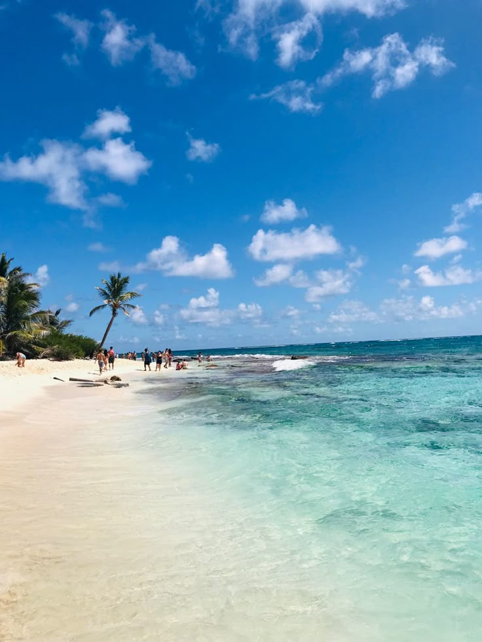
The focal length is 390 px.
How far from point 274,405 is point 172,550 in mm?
10941

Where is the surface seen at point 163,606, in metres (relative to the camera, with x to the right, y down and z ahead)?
(-0.65, 2.40, 3.27)

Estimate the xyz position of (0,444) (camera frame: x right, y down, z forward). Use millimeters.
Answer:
(-5293, 2708, 8570)

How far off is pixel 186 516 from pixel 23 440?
5741 millimetres

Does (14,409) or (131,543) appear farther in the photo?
(14,409)

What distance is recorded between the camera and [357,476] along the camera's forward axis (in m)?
6.74

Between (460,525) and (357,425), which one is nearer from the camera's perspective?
(460,525)

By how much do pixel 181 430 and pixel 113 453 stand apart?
2702 millimetres

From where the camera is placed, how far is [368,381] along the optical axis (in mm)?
23172

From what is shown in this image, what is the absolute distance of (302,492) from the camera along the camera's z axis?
6090mm

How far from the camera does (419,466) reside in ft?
23.7

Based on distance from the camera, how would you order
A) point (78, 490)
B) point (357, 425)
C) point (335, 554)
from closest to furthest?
point (335, 554) < point (78, 490) < point (357, 425)

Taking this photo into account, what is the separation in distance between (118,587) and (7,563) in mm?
1185

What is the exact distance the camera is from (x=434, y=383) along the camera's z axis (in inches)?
815

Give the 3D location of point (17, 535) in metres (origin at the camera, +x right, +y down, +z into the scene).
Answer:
(-2.52, 2.42, 4.40)

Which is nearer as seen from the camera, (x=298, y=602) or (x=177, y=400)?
(x=298, y=602)

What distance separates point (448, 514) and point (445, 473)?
1.79 m

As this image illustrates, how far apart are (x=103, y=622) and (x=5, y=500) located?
320 cm

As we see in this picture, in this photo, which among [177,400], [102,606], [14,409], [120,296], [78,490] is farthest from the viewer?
[120,296]

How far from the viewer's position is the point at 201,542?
4.50m

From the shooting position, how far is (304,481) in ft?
21.5

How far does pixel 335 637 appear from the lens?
298 centimetres

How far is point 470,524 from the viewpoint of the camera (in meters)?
4.88
